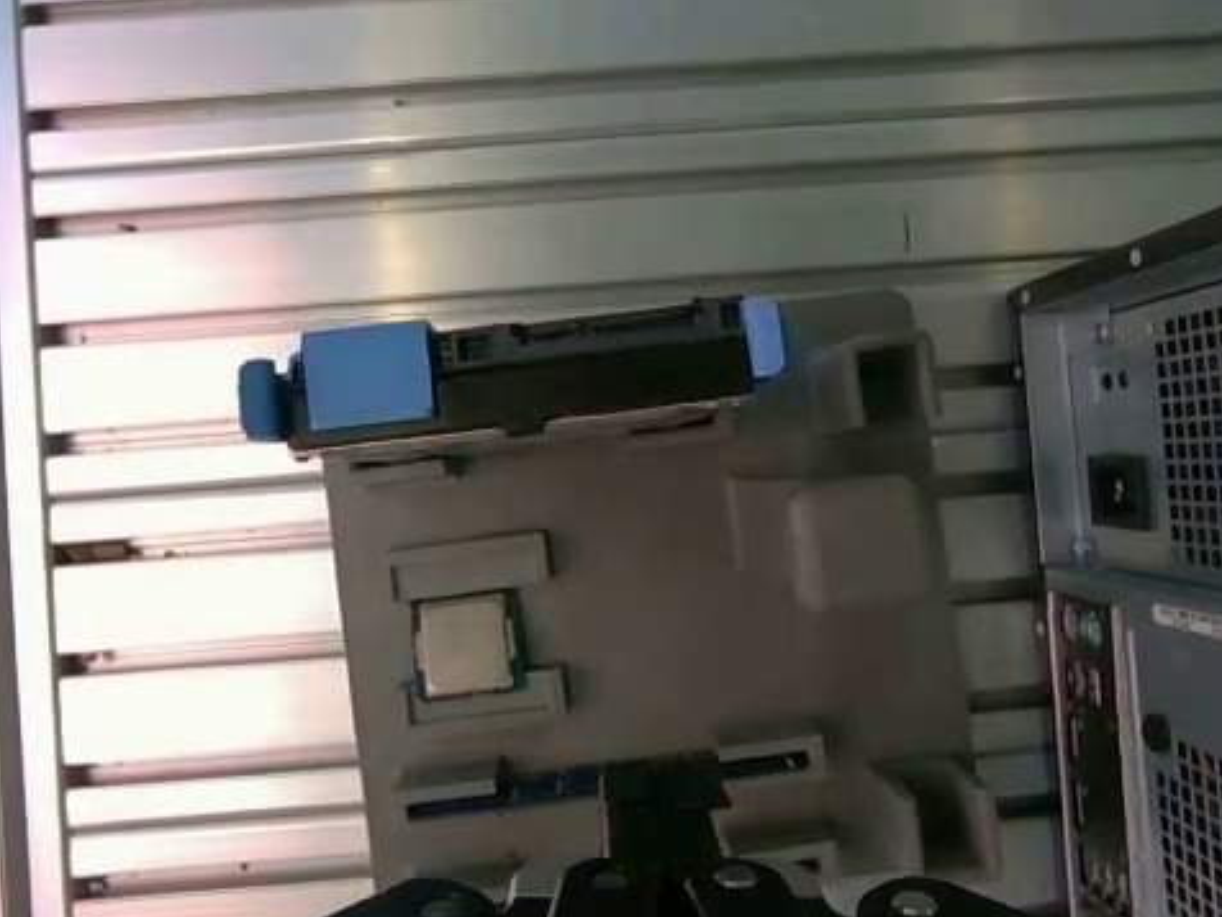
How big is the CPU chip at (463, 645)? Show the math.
True size ≈ 3.4 cm
Edges: (417, 652), (514, 639)
Size in pixels = sqrt((514 - 417)^2 + (652 - 639)^2) = 98 px
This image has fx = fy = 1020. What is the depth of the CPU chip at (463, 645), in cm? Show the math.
Depth = focal length * true size / size in pixels = 1020 * 3.4 / 98 = 35.4 cm
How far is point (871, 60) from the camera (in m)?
0.381
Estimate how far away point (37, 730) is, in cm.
36.5
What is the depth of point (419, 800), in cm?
33.7
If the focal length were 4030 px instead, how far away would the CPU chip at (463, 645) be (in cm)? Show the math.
Depth = focal length * true size / size in pixels = 4030 * 3.4 / 98 = 139.8 cm
